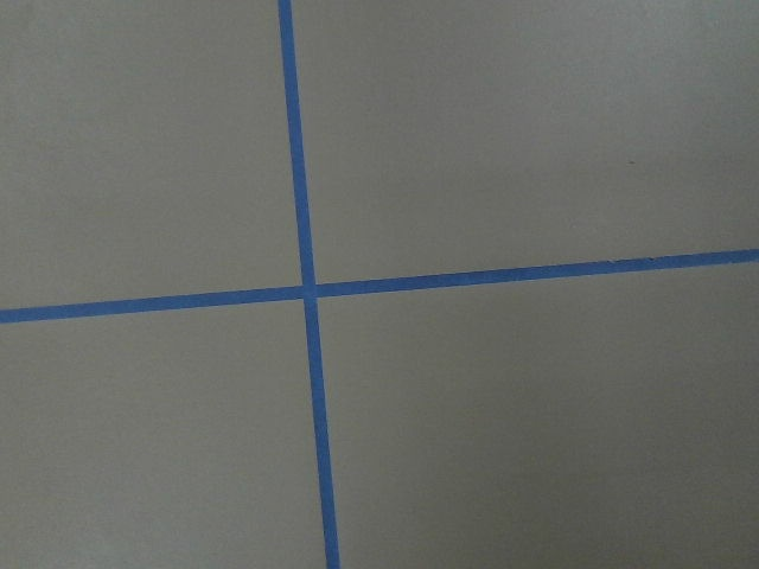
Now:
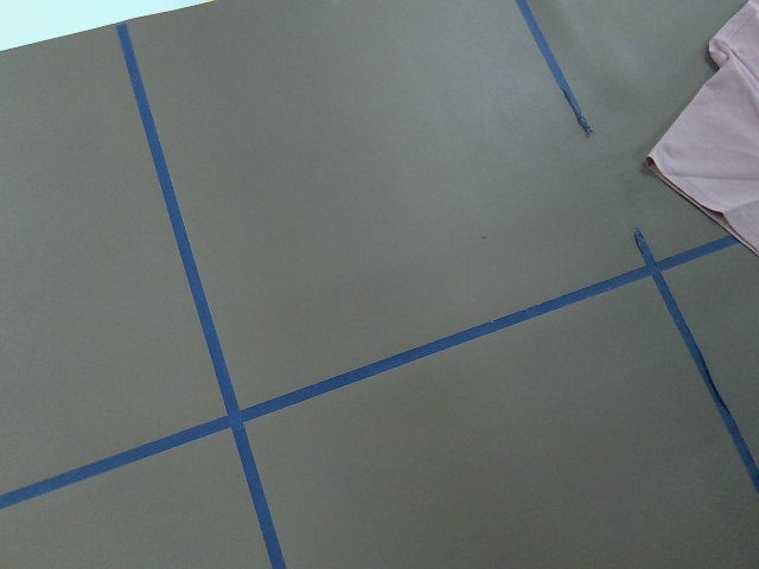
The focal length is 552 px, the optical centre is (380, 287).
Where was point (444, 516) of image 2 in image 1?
[499, 447]
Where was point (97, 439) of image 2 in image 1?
[167, 275]
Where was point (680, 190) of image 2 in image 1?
out of view
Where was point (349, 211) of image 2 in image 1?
[485, 93]
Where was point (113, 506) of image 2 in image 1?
[171, 346]
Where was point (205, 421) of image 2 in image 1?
[278, 286]
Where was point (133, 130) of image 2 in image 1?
out of view
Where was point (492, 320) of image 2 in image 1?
[612, 260]
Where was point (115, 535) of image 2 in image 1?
[168, 373]
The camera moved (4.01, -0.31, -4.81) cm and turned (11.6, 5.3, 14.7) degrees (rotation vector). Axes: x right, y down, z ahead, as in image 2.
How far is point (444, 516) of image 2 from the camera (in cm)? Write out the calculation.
In image 1: (499, 447)
Lens distortion: small
Corrected for the turn = (499, 447) rotated by (-11.6, -5.3, -14.7) degrees = (507, 539)
Disparity in x = 507 − 444 = 63 px
Pixels from centre = 507 − 380 = 127 px
Depth = (focal length × move right − pixels from centre × move ahead) / disparity = (552 × 4.01 − 127 × (-4.81)) / 63 = (2213.52 − (-610.87)) / 63 = 2824.39 / 63 = 44.8 cm
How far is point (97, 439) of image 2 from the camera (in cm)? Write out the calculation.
In image 1: (167, 275)
Lens distortion: small
Corrected for the turn = (167, 275) rotated by (-11.6, -5.3, -14.7) degrees = (119, 454)
Disparity in x = 119 − 97 = 22 px
Pixels from centre = 119 − 380 = -261 px
Depth = (focal length × move right − pixels from centre × move ahead) / disparity = (552 × 4.01 − (-261) × (-4.81)) / 22 = (2213.52 − 1255.41) / 22 = 958.11 / 22 = 43.6 cm
